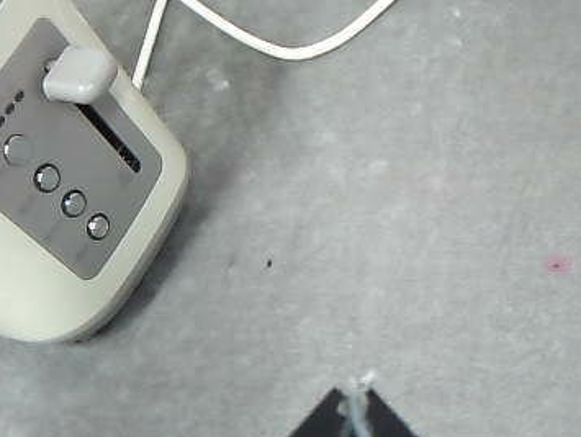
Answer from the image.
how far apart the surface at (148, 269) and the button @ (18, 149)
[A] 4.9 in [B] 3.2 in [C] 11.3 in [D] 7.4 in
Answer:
A
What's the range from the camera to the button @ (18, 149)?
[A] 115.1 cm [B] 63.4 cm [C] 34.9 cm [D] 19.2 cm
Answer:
C
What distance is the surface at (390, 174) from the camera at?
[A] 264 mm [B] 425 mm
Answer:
B
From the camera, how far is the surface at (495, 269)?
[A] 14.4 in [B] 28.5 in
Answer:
A
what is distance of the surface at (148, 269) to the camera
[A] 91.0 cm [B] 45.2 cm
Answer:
B
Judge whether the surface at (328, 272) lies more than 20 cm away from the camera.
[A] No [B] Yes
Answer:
B
